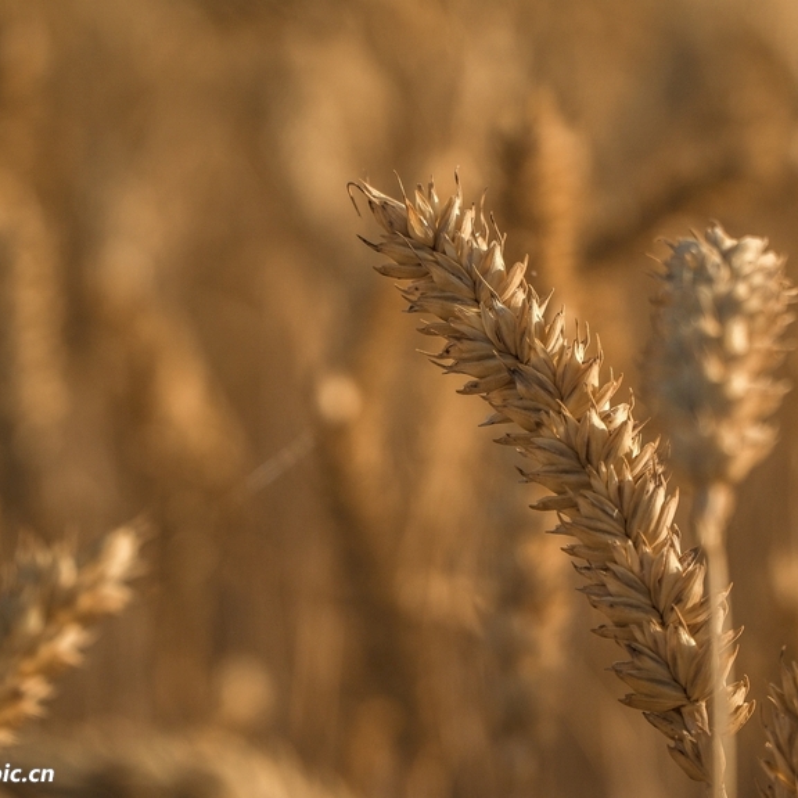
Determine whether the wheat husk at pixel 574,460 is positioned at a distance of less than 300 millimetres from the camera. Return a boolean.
True
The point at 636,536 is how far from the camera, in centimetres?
13.2 centimetres, roughly.
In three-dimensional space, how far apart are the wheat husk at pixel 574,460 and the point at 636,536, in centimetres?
My estimate is 1.2 centimetres.
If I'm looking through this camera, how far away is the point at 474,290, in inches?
Somewhere near 5.4 inches.
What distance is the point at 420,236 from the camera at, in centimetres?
About 13.8 centimetres.
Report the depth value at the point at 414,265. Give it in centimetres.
It's roughly 14.0 centimetres from the lens.
